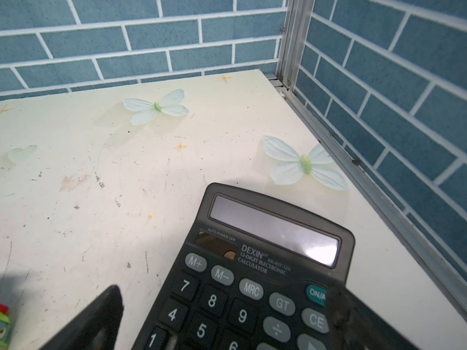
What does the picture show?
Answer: A dark calculator lies on a worn white surface decorated with pale butterflies, with blue brick-patterned walls behind and to the right.
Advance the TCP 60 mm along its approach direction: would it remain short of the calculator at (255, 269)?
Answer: No
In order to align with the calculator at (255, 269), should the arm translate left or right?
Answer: Right
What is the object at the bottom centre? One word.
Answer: Calculator
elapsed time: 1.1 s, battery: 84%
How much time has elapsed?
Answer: 1.1 s
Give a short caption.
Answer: Calculator on a worn white tabletop
